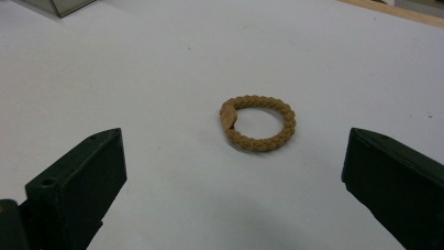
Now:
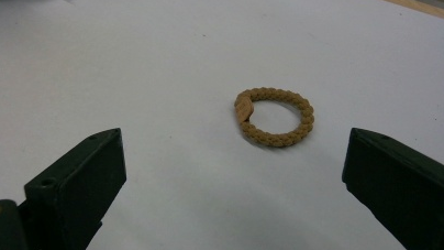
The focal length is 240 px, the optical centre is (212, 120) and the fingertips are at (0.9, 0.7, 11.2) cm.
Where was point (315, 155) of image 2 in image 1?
[300, 158]
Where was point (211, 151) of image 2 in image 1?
[199, 159]
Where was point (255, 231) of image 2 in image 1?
[244, 234]
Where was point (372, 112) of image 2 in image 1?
[351, 113]
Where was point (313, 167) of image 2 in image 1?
[297, 169]
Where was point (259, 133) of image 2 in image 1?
[244, 139]
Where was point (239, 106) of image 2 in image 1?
[224, 114]
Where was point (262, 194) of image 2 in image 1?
[249, 197]
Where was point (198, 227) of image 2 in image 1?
[188, 232]
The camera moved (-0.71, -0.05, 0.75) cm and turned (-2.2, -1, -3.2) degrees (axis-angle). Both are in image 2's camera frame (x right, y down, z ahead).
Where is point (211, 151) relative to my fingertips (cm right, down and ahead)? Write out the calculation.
Same point in image 1: (199, 159)
Lens distortion: small
Without the rotation = (199, 159) rotated by (2.2, 1, 3.2) degrees = (201, 149)
Shift in x = 201 - 211 = -10 px
Pixels from centre = 201 - 212 = -11 px
Depth = (focal length * move right - pixels from centre * move ahead) / shift = (240 * (-0.71) - (-11) * 0.75) / (-10) = (-170.4 - (-8.25)) / (-10) = -162.15 / (-10) = 16.2 cm
Right of the camera = (x - centre x) * depth / focal length = (211 - 212) * 16.2 / 240 = -0.1 cm
Down from the camera = (y - centre y) * depth / focal length = (151 - 120) * 16.2 / 240 = 2.1 cm
Offset = (right, down, depth) - fingertips = (-0.1, 2.1, 16.2) - (0.9, 0.7, 11.2) = (-1.0, 1.4, 5.0) cm
Between the fingers? no
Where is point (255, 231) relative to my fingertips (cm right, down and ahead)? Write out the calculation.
Same point in image 1: (244, 234)
Lens distortion: small, but there's too little parallax to triangulate reliably
Depth ~ 12.7 cm
Right of the camera = (x - centre x) * depth / focal length = (255 - 212) * 12.7 / 240 = 2.3 cm
Down from the camera = (y - centre y) * depth / focal length = (231 - 120) * 12.7 / 240 = 5.9 cm
Offset = (right, down, depth) - fingertips = (2.3, 5.9, 12.7) - (0.9, 0.7, 11.2) = (1.4, 5.2, 1.5) cm
Between the fingers? no
